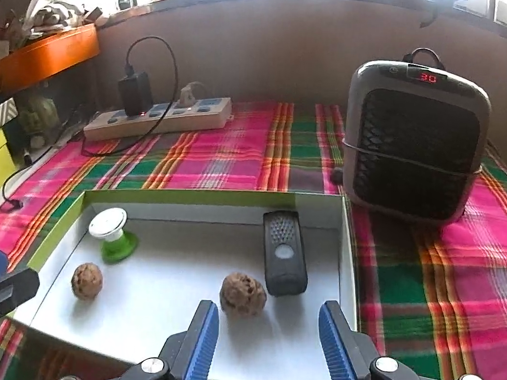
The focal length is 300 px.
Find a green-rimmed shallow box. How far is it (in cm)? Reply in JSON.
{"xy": [196, 235], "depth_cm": 24.3}
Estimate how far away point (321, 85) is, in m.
0.48
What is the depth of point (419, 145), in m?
0.19
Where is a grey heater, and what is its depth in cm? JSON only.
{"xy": [416, 123], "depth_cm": 18.5}
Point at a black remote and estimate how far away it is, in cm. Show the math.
Location: (285, 257)
Opposite edges: (264, 254), (303, 251)
Span in pixels = sqrt((303 - 264)**2 + (254 - 251)**2) = 39 px
Real span ~ 2.6 cm
Distance from the camera = focal length * real span / span in pixels = 300 * 2.6 / 39 = 20.0 cm
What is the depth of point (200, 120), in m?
0.40
